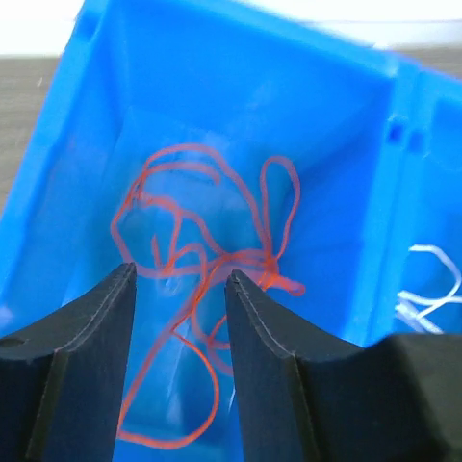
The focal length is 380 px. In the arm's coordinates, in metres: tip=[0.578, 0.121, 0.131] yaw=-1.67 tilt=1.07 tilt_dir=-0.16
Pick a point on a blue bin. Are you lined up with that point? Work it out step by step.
Blue bin: pixel (156, 74)
Where the gripper would land if lowered vertically: (165, 287)
Gap right in the picture ≈ -0.011 m
Gap up in the picture ≈ 0.117 m
Picture right, in the arm's axes = (cos(yaw), sin(yaw)) = (cos(-1.67), sin(-1.67)) = (-0.099, -0.995)
Picture up, in the arm's axes = (-sin(yaw), cos(yaw)) = (0.995, -0.099)
Move = gap right × picture right + gap up × picture up = -0.011 × (-0.099, -0.995) + 0.117 × (0.995, -0.099) = (0.118, -0.001) m
Goal = tip + move = (0.578, 0.121) + (0.118, -0.001) = (0.696, 0.120) m
Distance to move = √(0.118² + (-0.001)²) = 0.118 m
Lined up (within 0.02 m)? 0.118 ≥ 0.02, so no
